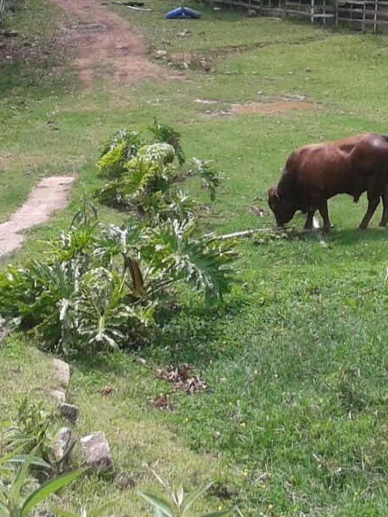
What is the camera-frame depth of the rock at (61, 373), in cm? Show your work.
Opposite edges: (61, 359), (63, 390)
Real span across the view ≈ 20.7 cm
Span in the image = √((63 - 61)² + (390 - 359)²) = 31 px
Focal length ≈ 970 px
Depth = focal length · real span / span in the image = 970 · 20.7 / 31 = 647.7 cm
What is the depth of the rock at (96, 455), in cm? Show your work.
Opposite edges: (97, 431), (97, 473)
Real span across the view ≈ 22.4 cm
Span in the image = 473 - 431 = 42 px
Depth = focal length · real span / span in the image = 970 · 22.4 / 42 = 517.3 cm
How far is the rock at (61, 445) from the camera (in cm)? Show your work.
Opposite edges: (69, 427), (55, 462)
Real span across the view ≈ 20.1 cm
Span in the image = √((69 - 55)² + (462 - 427)²) = 38 px
Depth = focal length · real span / span in the image = 970 · 20.1 / 38 = 513.1 cm
